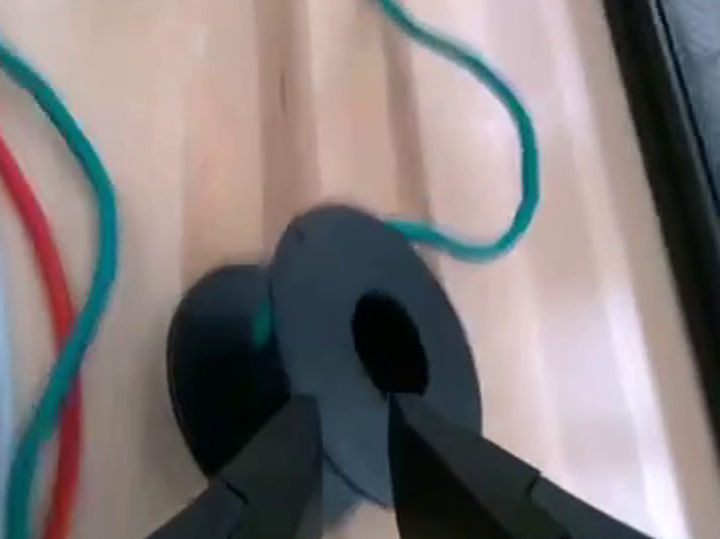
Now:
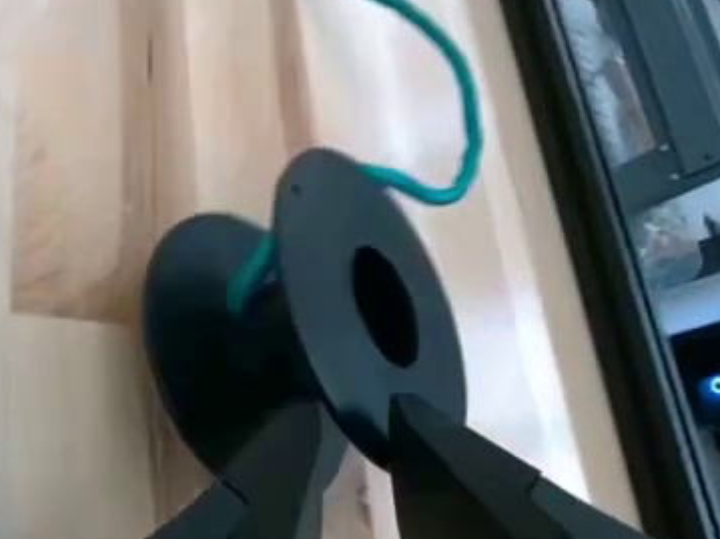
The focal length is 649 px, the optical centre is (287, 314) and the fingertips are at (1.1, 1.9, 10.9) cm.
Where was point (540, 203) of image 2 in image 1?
[638, 202]
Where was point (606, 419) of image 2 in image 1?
[702, 424]
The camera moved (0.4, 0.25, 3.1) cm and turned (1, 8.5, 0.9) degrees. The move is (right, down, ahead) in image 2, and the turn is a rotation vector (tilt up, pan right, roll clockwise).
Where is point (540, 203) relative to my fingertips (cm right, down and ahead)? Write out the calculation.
Same point in image 1: (638, 202)
Lens distortion: small, but the shift is too small to rely on once the turn is undone
Depth by eye: about 27.3 cm
Right of the camera = (x - centre x) * depth / focal length = (540 - 287) * 27.3 / 649 = 10.6 cm
Down from the camera = (y - centre y) * depth / focal length = (203 - 314) * 27.3 / 649 = -4.7 cm
From the fingertips = (right, down, depth) - fingertips = (10.6, -4.7, 27.3) - (1.1, 1.9, 10.9) = (9.5, -6.6, 16.4) cm
Would closing now pinch that exact spot? no
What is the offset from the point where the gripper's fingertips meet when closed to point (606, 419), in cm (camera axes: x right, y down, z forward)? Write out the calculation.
Same point in image 1: (702, 424)
Lens distortion: small, but the shift is too small to rely on once the turn is undone
Depth by eye: about 25.0 cm
Right of the camera = (x - centre x) * depth / focal length = (606 - 287) * 25.0 / 649 = 12.3 cm
Down from the camera = (y - centre y) * depth / focal length = (419 - 314) * 25.0 / 649 = 4.0 cm
From the fingertips = (right, down, depth) - fingertips = (12.3, 4.0, 25.0) - (1.1, 1.9, 10.9) = (11.2, 2.1, 14.1) cm
Would closing now pinch that exact spot? no
